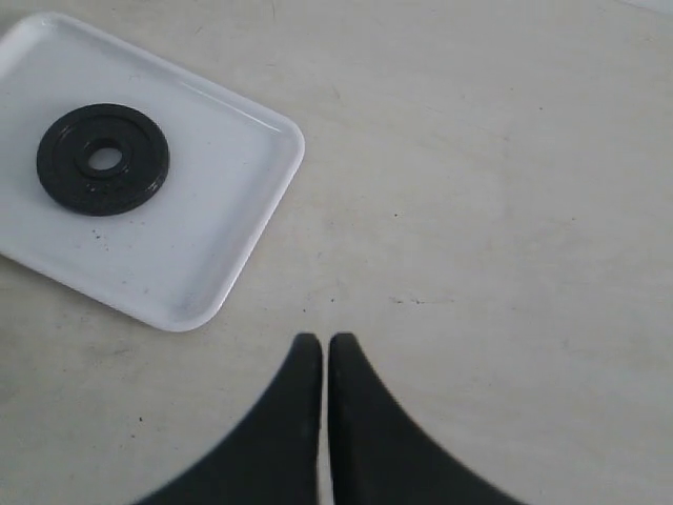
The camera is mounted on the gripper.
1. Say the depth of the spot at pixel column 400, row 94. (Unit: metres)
0.464 metres
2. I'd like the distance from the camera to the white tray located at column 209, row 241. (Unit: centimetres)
38.3 centimetres
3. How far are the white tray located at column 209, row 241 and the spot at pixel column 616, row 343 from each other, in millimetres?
318 millimetres
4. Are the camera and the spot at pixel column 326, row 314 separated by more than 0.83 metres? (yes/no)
No
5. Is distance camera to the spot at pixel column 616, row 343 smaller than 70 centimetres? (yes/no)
Yes
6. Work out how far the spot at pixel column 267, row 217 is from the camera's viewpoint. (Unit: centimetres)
38.8 centimetres
